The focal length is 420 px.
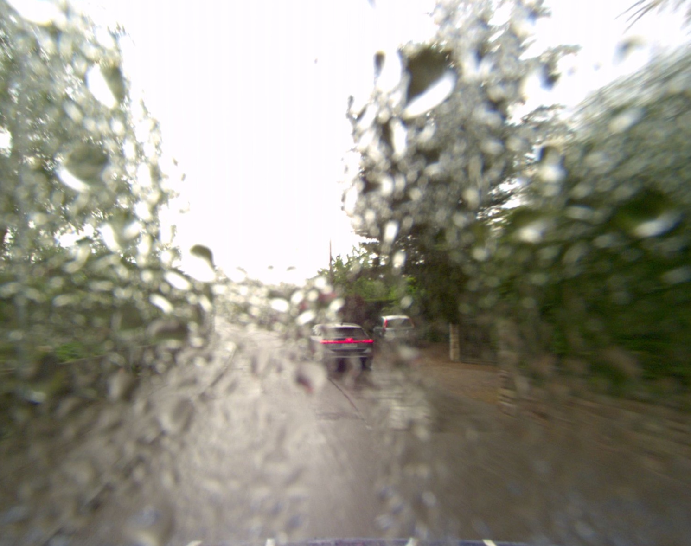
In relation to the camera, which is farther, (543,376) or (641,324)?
(543,376)

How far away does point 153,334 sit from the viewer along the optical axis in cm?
1277

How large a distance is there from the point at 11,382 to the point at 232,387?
6076mm

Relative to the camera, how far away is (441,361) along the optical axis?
16.4 metres

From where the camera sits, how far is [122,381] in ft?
26.9

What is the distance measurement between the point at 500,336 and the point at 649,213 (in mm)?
3410

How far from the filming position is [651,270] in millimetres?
4216

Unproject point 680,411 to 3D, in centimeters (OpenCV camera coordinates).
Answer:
(292, 127, 423)

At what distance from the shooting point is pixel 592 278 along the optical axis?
4.94 metres

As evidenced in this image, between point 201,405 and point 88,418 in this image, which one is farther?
point 201,405

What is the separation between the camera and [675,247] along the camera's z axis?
410 centimetres

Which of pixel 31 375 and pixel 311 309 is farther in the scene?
pixel 311 309

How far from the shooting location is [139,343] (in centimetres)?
1052

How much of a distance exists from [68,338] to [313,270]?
35.4 metres

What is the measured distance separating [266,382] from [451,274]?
7882mm

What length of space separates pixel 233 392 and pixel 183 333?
7038mm

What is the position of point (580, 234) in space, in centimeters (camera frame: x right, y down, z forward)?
(230, -34, 485)

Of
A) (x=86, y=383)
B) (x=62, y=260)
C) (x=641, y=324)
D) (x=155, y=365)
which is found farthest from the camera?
(x=62, y=260)

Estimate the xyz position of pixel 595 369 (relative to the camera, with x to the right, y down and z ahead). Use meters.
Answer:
(2.73, 1.12, 5.20)

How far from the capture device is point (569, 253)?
5096 millimetres

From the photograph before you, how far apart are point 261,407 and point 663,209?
21.9 feet

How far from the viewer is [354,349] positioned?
13.0 m

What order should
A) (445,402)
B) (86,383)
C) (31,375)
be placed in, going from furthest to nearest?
(445,402) > (86,383) > (31,375)
